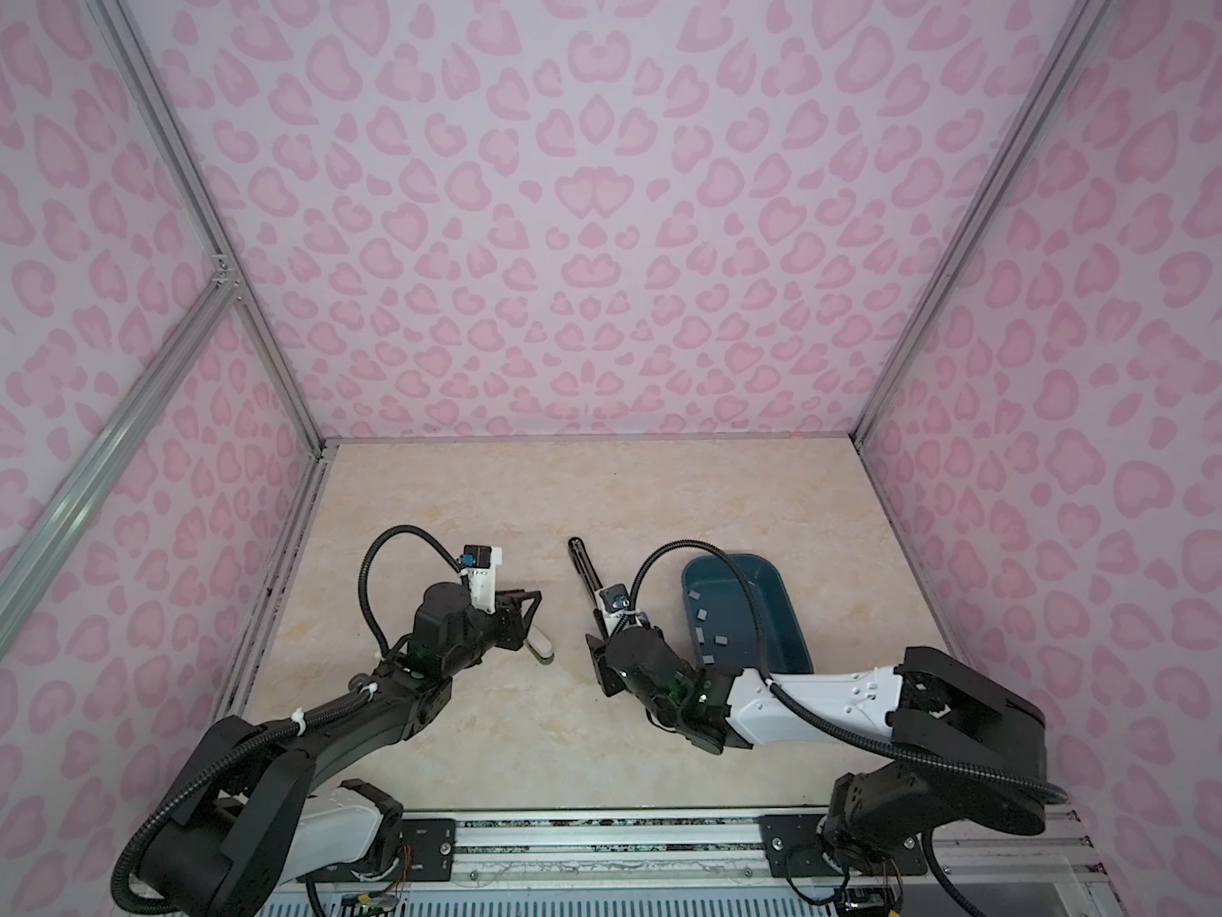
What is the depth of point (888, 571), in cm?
102.6
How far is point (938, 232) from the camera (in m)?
0.929
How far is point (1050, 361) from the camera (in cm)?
80.5
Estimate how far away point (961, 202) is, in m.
0.889
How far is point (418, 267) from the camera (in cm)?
97.2
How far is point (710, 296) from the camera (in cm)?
102.2
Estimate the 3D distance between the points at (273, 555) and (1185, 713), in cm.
134.5
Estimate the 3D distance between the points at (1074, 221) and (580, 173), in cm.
67.3
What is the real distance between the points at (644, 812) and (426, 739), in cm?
32.8
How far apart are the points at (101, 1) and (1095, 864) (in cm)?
163.7
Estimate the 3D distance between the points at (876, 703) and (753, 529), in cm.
62.0
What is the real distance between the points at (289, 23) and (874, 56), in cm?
76.3
